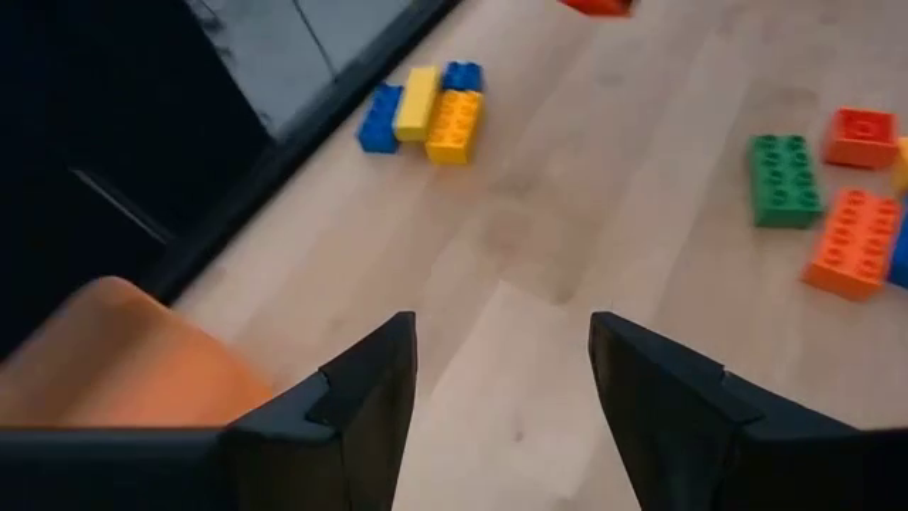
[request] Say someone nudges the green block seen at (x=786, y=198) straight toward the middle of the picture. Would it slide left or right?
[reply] left
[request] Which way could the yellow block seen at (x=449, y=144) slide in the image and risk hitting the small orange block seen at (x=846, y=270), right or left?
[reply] right
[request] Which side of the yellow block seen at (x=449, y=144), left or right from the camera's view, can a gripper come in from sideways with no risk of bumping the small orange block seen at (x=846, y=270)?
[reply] left
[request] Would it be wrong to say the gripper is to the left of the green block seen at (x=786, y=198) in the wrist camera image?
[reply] no
